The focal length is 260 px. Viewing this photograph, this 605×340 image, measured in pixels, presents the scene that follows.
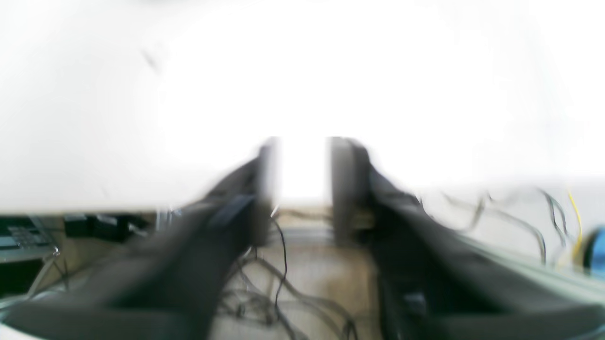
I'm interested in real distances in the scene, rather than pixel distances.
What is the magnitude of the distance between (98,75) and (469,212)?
27.1 centimetres

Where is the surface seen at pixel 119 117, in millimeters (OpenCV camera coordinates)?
(-132, -39, 180)

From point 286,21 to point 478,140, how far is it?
14.3 cm

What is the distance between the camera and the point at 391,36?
16.3 cm

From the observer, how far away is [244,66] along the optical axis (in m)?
0.17

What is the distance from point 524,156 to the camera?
149 millimetres

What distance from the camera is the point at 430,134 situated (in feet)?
0.51

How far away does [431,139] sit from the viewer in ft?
0.51

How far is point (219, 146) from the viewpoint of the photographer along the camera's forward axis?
17.0 cm

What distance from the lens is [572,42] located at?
0.493 ft

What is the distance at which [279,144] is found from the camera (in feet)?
0.54

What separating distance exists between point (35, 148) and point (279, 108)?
187 mm

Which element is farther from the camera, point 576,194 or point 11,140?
point 11,140

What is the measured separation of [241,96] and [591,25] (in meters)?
0.22

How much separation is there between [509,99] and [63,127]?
30.1 cm

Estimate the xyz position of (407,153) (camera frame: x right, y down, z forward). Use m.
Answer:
(0.061, -0.011, 0.156)

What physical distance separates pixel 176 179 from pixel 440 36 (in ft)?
0.63

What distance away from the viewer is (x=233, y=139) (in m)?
0.17

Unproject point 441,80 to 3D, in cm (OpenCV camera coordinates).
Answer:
(8.2, -5.7, 15.7)

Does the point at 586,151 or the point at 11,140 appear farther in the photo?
the point at 11,140
